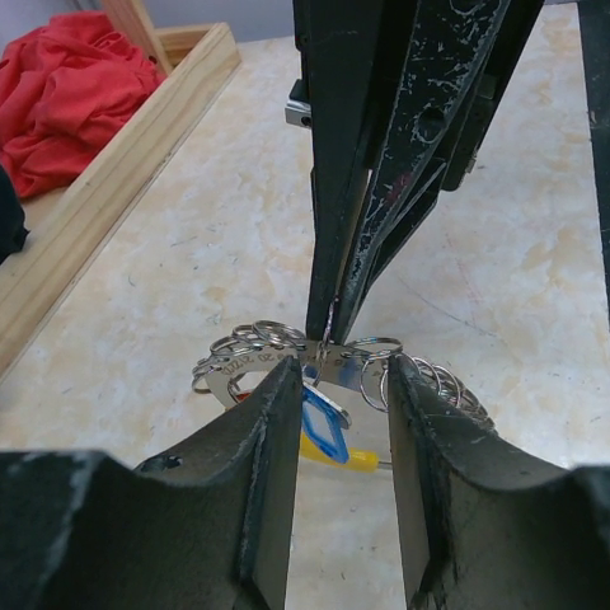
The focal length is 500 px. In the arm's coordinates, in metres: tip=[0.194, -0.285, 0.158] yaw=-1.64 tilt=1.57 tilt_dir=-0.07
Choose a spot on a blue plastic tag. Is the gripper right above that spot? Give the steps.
Blue plastic tag: at (331, 444)
Where the gripper would land: (418, 517)
Gap right in the picture ≈ -0.018 m
Gap up in the picture ≈ -0.001 m
Picture right, in the arm's axes = (cos(yaw), sin(yaw)) = (cos(-1.64), sin(-1.64)) = (-0.069, -0.998)
Picture up, in the arm's axes = (-sin(yaw), cos(yaw)) = (0.998, -0.069)
Move = gap right × picture right + gap up × picture up = -0.018 × (-0.069, -0.998) + (-0.001) × (0.998, -0.069) = (0.000, 0.018) m
New position = tip + move = (0.194, -0.285) + (0.000, 0.018) = (0.194, -0.267) m
Distance to move = √(0.000² + 0.018²) = 0.018 m
Lined up (within 0.02 m)? 0.018 < 0.02, so yes
